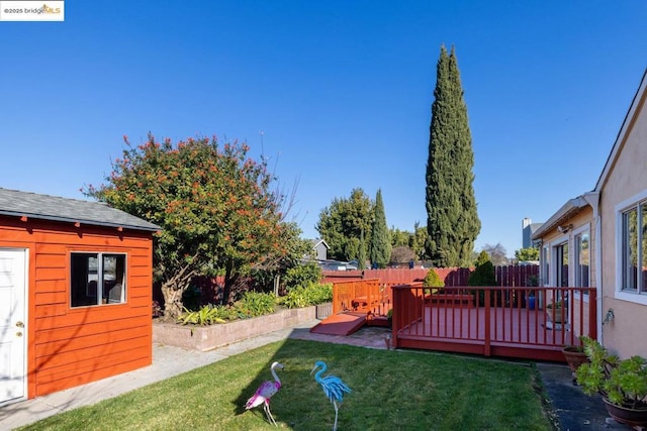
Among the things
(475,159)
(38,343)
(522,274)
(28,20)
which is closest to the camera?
(38,343)

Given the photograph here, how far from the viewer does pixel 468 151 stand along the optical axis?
69.9 feet

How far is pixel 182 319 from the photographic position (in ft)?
27.8

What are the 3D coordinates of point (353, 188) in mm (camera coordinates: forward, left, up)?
(38594, -3166, 2898)

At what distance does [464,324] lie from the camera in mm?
8688

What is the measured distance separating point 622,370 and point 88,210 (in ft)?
25.0

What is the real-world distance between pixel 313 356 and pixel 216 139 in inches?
256

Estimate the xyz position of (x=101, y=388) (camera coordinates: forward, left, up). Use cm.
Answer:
(545, 333, -259)

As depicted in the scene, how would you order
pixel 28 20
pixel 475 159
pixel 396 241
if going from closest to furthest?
1. pixel 28 20
2. pixel 475 159
3. pixel 396 241

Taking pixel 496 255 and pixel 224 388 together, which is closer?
pixel 224 388

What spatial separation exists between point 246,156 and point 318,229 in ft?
96.5

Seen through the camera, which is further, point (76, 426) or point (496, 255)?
point (496, 255)

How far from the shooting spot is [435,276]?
48.3 ft

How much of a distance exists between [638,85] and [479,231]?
18562 millimetres

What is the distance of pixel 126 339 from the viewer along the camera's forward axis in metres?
6.31

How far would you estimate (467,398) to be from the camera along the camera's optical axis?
15.1 ft

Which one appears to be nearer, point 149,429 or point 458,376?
point 149,429

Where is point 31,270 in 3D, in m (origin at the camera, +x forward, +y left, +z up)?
(5.03, 4.03, -0.75)

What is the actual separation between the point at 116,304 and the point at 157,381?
58.5 inches

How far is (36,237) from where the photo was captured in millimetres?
5145

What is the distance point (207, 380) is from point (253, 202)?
6.12 meters

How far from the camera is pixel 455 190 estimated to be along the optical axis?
21.1m

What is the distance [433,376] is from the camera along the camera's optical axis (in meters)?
5.44
